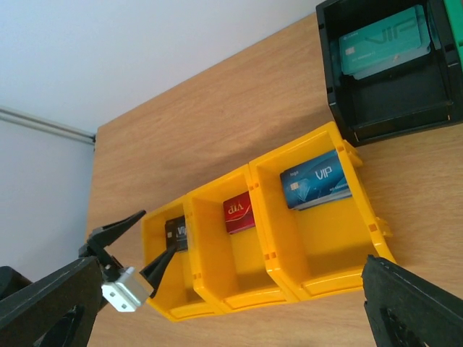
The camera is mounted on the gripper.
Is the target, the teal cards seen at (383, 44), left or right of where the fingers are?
Confirmed: right.
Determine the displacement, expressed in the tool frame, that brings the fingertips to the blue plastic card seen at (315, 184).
It's 10.8cm to the right, 10.2cm down and 25.1cm forward in the gripper's frame.
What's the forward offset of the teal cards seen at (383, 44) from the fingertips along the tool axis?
30.3cm ahead.
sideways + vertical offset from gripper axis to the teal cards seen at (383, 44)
The sideways and vertical offset from the gripper's axis to the teal cards seen at (383, 44) is 18.3cm to the right and 6.2cm up.
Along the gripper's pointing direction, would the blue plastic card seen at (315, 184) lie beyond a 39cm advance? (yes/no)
No.
